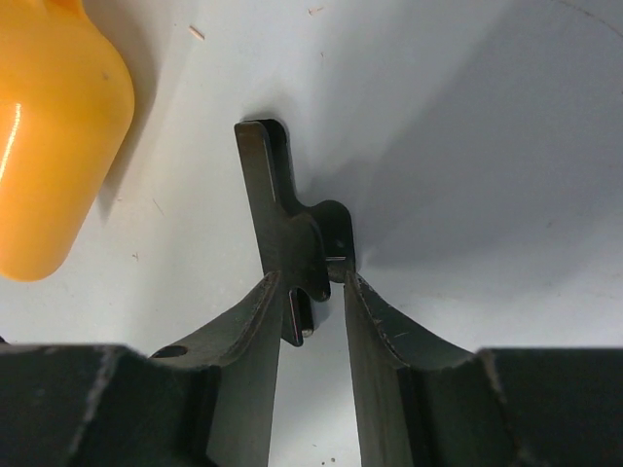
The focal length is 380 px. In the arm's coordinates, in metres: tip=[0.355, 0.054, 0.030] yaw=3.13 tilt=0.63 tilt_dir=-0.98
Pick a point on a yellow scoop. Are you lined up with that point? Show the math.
Yellow scoop: at (65, 83)
Spot straight below the gripper: (312, 279)
Gap right in the picture ≈ -0.079 m
Gap up in the picture ≈ 0.072 m
Picture right, in the arm's axes = (cos(yaw), sin(yaw)) = (cos(3.13), sin(3.13)) = (-1.000, 0.012)
Picture up, in the arm's axes = (-sin(yaw), cos(yaw)) = (-0.012, -1.000)
Move = gap right * picture right + gap up * picture up = -0.079 * (-1.000, 0.012) + 0.072 * (-0.012, -1.000) = (0.078, -0.073) m
Goal = tip + move = (0.355, 0.054) + (0.078, -0.073) = (0.433, -0.019) m
Length of the move = sqrt(0.078^2 + (-0.073)^2) = 0.107 m
Lined up (within 0.02 m)? 0.107 >= 0.02, so no
